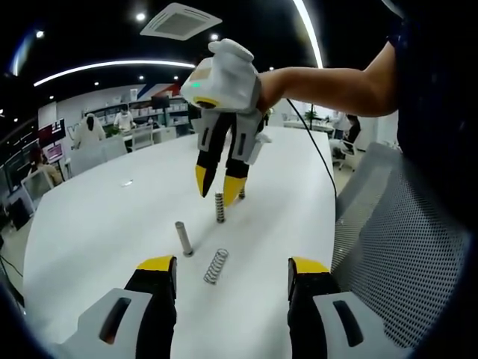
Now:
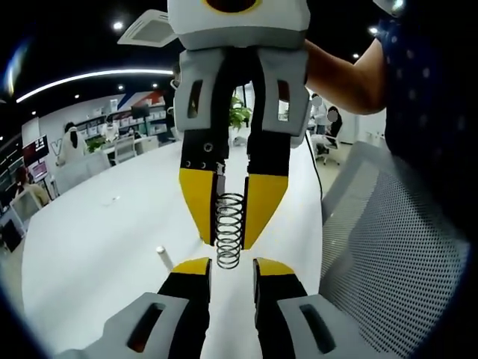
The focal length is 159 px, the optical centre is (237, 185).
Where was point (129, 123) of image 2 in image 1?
[148, 112]
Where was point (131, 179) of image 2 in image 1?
[148, 164]
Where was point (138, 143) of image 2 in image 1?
[156, 133]
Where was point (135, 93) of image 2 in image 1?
[156, 84]
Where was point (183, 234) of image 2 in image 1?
[198, 217]
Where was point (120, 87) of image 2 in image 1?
[141, 78]
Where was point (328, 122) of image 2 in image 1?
[347, 127]
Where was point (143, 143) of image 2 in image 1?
[161, 133]
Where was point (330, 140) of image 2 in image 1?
[347, 145]
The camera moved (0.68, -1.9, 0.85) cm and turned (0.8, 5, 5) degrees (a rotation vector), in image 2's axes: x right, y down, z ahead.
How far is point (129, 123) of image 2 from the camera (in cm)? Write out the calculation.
Match in image 1: (148, 112)
Lens distortion: too large to triangulate
Depth ≈ 356.4 cm
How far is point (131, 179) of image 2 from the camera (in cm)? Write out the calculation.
Match in image 1: (148, 164)
Lens distortion: too large to triangulate
Depth ≈ 59.0 cm
